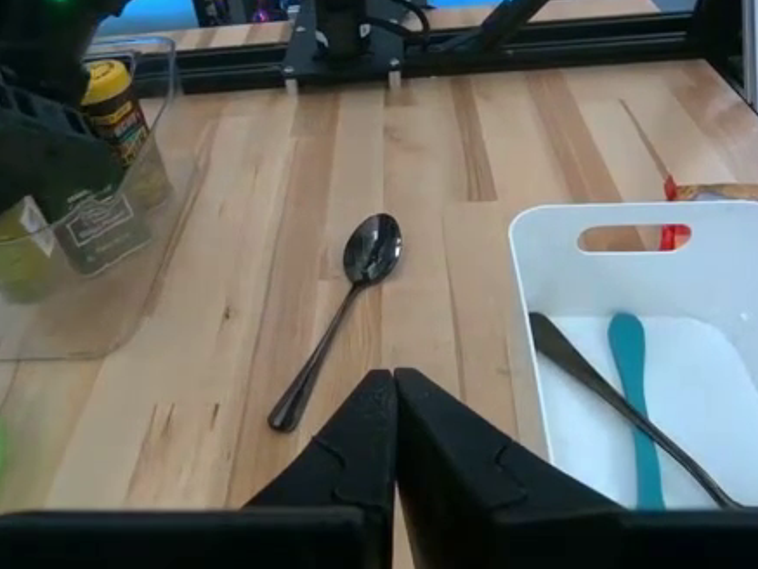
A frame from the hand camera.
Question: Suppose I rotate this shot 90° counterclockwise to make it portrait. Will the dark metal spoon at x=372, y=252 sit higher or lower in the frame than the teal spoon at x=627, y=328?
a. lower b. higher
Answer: a

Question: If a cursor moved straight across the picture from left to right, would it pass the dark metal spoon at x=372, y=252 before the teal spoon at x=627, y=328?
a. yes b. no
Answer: a

